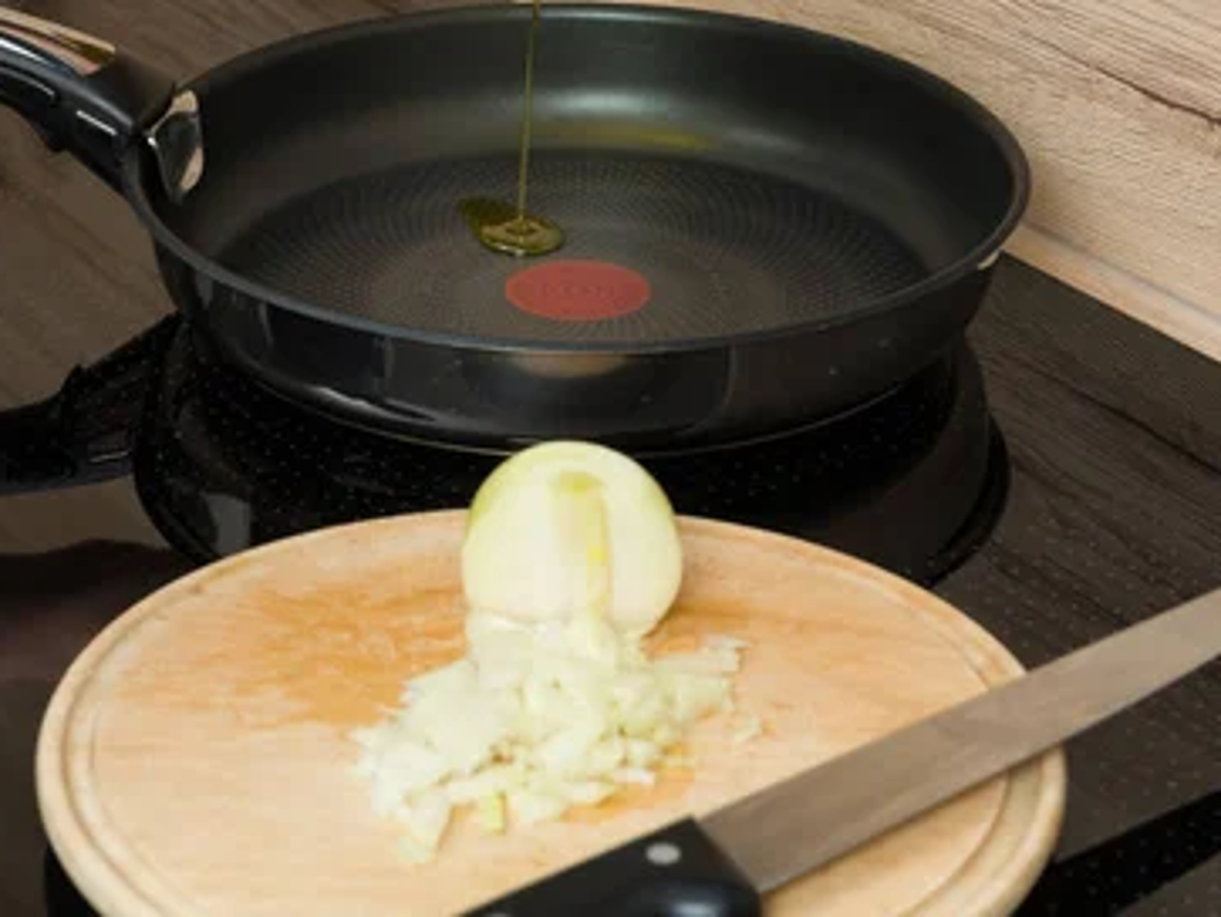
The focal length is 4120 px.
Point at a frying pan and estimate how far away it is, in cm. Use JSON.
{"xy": [403, 123], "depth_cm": 142.2}
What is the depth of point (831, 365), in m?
1.194
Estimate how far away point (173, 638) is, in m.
1.103
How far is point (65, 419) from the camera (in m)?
1.269
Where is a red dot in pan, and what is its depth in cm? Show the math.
Pixel: (578, 291)
Endpoints: (507, 291), (649, 291)
Size in pixels = 649 - 507 = 142 px
True size ≈ 4.6 cm
Depth = focal length · true size / size in pixels = 4120 · 4.6 / 142 = 133.5 cm
